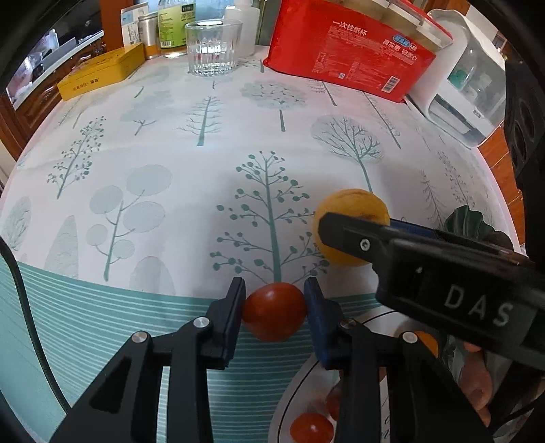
Input: Of the spot at (x=216, y=363) and the spot at (x=268, y=220), which sits deeper in the scene? Answer in a sentence.
Output: Of the two, the spot at (x=216, y=363) and the spot at (x=268, y=220), the farther is the spot at (x=268, y=220).
Input: Find the real distance, not the image one, between the spot at (x=335, y=315) and the spot at (x=266, y=406). Answer in a sentence.
Output: Taking depth into account, the spot at (x=335, y=315) and the spot at (x=266, y=406) are 8.6cm apart.
Input: What's the depth to the spot at (x=143, y=260)? Answer in a sentence.
Output: Seen from the camera, the spot at (x=143, y=260) lies at a depth of 12.7cm.
Input: Any idea how far the spot at (x=143, y=260) is from the spot at (x=137, y=258)? Answer in a sentence.
Output: The vector from the spot at (x=143, y=260) to the spot at (x=137, y=258) has a length of 0.6cm.
